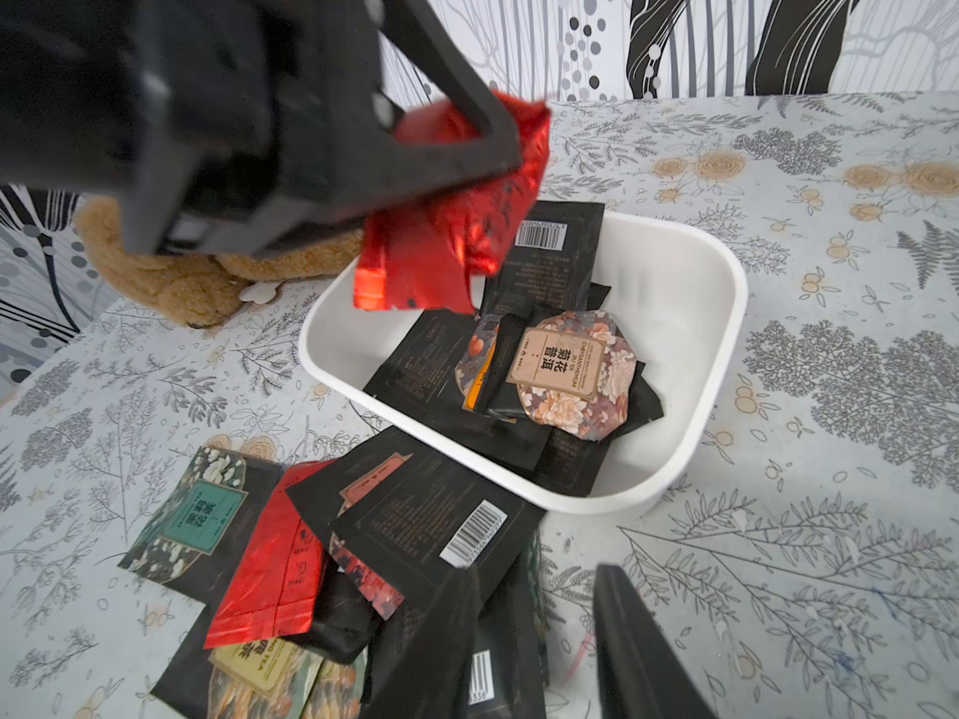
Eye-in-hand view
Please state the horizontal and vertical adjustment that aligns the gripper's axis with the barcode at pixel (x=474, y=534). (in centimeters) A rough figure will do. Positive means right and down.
-3, 8

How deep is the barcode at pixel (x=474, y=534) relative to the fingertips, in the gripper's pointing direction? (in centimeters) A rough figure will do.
8

